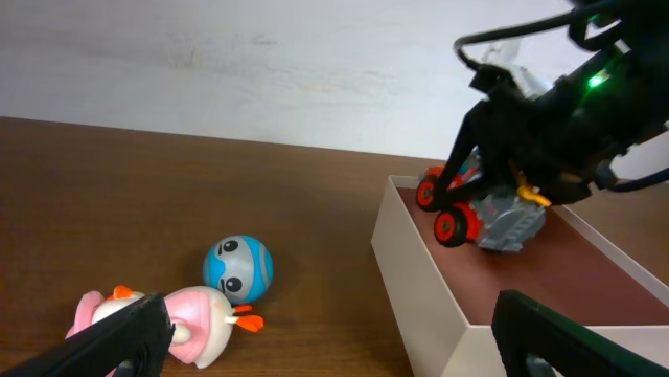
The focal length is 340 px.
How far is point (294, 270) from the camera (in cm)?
34.9
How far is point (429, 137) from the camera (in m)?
0.65
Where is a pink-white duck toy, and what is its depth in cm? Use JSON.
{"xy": [201, 310], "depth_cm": 23.3}
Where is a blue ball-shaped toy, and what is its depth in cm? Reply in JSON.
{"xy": [237, 270], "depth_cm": 27.0}
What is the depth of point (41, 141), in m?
0.49
